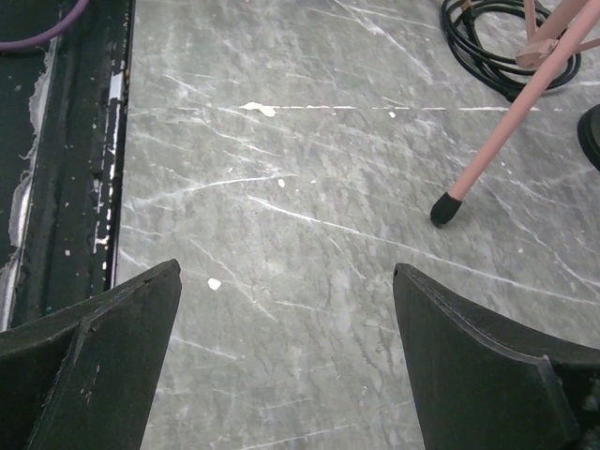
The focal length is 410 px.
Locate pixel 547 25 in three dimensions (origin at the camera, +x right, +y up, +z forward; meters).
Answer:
(0.238, 0.191, 0.386)

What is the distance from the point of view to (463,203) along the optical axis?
1.249ft

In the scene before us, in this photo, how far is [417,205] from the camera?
0.371 metres

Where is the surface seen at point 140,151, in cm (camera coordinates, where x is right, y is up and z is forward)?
(-13.9, 6.4, 35.2)

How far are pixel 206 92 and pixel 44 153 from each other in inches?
5.91

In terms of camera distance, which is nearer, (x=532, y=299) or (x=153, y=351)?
(x=153, y=351)

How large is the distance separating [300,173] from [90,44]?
241 mm

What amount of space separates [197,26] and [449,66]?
0.915 ft

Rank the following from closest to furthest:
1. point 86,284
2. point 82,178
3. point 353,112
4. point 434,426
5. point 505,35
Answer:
point 434,426 → point 86,284 → point 82,178 → point 353,112 → point 505,35

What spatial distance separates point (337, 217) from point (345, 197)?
0.073 feet

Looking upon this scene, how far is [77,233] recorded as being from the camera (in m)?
0.314

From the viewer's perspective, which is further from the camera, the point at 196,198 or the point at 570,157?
the point at 570,157

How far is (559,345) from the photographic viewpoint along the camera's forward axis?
0.077 metres

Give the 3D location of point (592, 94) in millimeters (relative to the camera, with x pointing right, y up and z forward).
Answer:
(343, 154, 472)

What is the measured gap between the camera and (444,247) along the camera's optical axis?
1.176ft

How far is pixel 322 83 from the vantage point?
415 millimetres

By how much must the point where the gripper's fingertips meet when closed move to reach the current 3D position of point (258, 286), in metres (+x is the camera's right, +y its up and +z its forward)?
(-0.027, -0.030, 0.170)

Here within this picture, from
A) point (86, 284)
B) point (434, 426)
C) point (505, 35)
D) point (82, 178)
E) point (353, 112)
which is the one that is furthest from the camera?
point (505, 35)

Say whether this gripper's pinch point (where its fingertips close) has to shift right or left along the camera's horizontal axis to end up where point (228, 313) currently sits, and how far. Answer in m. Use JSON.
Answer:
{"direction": "left", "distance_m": 0.048}

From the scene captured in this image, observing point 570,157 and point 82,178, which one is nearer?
point 82,178

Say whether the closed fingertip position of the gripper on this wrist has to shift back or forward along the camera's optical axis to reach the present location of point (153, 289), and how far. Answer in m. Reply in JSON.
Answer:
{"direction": "back", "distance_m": 0.027}

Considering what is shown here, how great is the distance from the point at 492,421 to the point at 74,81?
41.7cm

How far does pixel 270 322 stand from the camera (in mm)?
309

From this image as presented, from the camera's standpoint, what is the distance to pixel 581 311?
0.353 meters

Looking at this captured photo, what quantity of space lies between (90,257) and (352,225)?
21.1cm

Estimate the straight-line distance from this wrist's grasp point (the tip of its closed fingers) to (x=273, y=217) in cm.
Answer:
19.9

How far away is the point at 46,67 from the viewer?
369 mm
